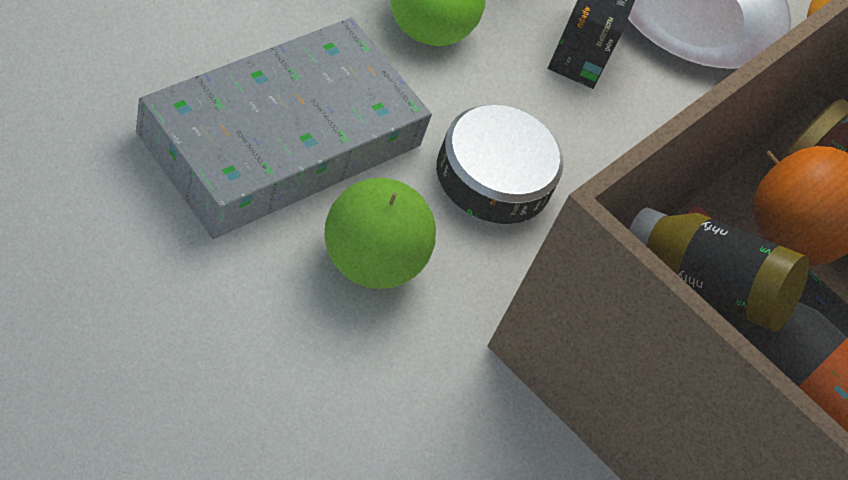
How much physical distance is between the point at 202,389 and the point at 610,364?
24.5cm

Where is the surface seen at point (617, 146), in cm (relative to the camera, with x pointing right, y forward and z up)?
(14.4, 101.2, 7.0)

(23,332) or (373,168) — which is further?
(373,168)

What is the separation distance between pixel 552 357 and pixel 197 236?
0.242 meters

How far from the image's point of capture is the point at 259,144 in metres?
0.888

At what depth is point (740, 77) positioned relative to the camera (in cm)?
83.5

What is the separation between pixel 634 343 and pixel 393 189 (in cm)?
18.6

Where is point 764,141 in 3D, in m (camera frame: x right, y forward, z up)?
(0.262, 1.046, 0.076)

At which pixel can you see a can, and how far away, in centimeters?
(499,164), 92.9 centimeters

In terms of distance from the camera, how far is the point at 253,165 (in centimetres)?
87.8

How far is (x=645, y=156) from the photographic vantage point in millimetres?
780

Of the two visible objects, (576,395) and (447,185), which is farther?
(447,185)

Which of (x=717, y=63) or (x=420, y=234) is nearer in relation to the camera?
(x=420, y=234)

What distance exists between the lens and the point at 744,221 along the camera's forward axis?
39.19 inches

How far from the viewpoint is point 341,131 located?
910mm

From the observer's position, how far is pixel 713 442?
770 millimetres

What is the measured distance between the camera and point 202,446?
80.1 cm

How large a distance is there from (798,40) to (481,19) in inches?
10.75
